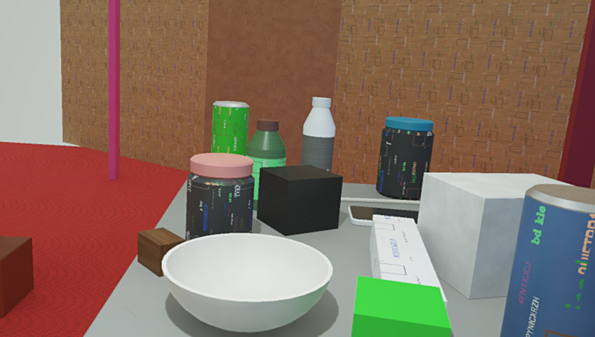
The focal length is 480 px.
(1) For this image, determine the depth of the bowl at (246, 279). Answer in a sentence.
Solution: The depth of the bowl at (246, 279) is 41.7 centimeters.
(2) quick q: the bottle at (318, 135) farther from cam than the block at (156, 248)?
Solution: yes
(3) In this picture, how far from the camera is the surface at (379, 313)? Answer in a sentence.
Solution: Relative to the camera, the surface at (379, 313) sits at a depth of 28.0 centimeters.
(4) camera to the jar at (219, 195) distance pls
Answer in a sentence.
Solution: In camera coordinates, the jar at (219, 195) has a depth of 46.5 centimeters.
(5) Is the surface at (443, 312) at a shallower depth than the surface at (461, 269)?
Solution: yes
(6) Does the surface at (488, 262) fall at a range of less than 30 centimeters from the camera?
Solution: no
